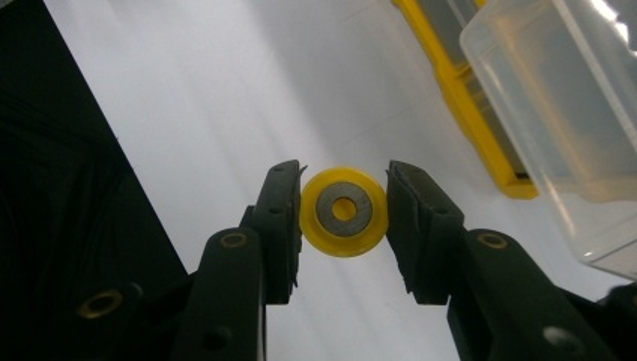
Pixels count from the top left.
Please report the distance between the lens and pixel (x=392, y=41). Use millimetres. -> 359mm or so.
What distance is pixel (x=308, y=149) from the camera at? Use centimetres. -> Its depth is about 35.6cm.
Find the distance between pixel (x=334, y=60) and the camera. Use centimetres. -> I'd estimate 35.9cm.
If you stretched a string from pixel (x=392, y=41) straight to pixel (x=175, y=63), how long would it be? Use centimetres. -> I'd say 24.1cm.
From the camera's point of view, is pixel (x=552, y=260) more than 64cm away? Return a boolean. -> False
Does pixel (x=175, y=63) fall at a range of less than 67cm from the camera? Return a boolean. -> True
